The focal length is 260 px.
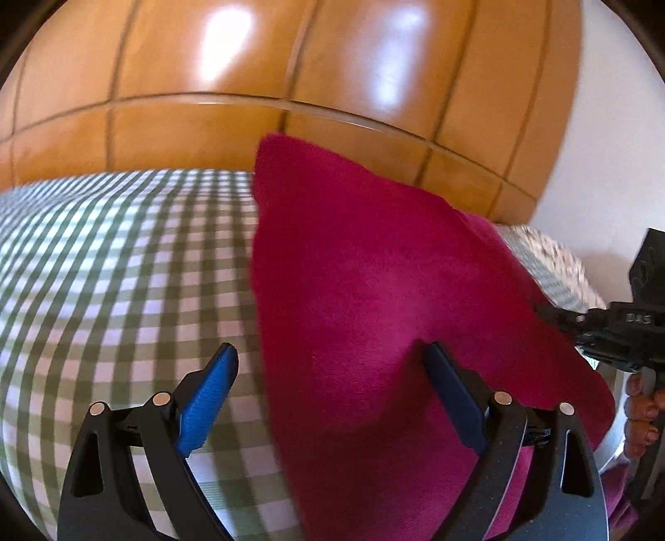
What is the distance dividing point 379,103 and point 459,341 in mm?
574

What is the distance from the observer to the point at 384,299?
5.03 inches

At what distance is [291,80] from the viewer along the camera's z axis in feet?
1.370

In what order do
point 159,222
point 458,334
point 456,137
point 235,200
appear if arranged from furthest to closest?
1. point 456,137
2. point 235,200
3. point 159,222
4. point 458,334

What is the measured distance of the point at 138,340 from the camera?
0.419ft

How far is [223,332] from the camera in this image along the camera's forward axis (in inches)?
6.16

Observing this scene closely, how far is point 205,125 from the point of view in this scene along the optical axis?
0.426 m

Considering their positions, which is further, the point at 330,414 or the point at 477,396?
the point at 330,414

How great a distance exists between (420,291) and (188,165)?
21.77 inches

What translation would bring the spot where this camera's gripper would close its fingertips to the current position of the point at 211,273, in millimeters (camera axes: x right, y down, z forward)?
(-101, -38, 67)

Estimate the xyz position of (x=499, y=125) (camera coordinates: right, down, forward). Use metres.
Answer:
(0.525, -0.483, 0.584)

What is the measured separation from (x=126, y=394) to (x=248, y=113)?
538 mm

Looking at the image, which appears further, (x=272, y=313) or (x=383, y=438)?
(x=272, y=313)

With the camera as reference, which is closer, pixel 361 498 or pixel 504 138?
pixel 361 498

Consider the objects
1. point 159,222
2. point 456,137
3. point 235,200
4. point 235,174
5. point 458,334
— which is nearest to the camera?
point 458,334

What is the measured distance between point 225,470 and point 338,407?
65 mm

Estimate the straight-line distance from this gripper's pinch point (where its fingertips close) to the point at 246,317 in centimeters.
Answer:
7.5

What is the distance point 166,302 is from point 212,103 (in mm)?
467

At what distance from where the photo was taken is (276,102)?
1.460 feet

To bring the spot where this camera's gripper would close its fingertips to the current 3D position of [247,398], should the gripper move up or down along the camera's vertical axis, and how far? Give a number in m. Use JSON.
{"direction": "down", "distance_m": 0.032}

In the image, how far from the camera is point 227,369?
3.78 inches

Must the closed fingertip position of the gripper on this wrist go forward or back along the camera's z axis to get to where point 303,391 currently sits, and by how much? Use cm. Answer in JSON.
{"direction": "back", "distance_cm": 2.5}

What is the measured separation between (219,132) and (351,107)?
0.298m

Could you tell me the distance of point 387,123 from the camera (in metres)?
0.533

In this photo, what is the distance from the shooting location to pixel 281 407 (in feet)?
0.356

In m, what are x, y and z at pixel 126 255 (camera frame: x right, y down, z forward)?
(-0.191, -0.020, 0.180)

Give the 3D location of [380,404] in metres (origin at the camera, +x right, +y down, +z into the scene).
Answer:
(0.020, 0.056, 0.103)
